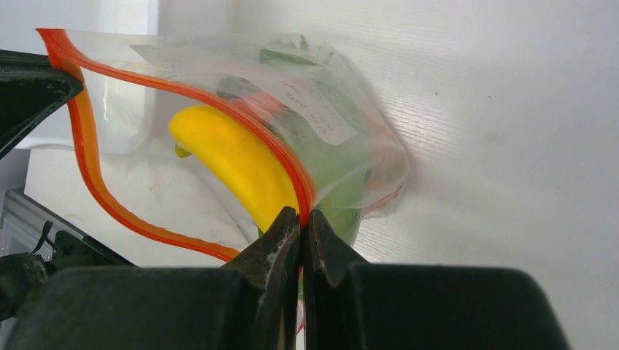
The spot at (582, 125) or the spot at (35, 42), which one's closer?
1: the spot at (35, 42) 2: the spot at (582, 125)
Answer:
2: the spot at (582, 125)
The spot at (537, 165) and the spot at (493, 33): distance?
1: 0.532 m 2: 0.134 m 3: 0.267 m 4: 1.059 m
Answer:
2: 0.134 m
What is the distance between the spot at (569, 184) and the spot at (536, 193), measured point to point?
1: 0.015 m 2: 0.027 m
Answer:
2: 0.027 m
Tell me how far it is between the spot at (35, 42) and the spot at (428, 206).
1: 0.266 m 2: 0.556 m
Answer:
2: 0.556 m
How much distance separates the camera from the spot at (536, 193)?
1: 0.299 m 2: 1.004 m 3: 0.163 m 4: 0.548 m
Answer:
1: 0.299 m
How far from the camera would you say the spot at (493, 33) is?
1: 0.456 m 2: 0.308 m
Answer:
2: 0.308 m
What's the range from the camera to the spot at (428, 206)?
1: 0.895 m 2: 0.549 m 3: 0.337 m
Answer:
3: 0.337 m
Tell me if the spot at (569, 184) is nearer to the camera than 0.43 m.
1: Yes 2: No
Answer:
1: Yes
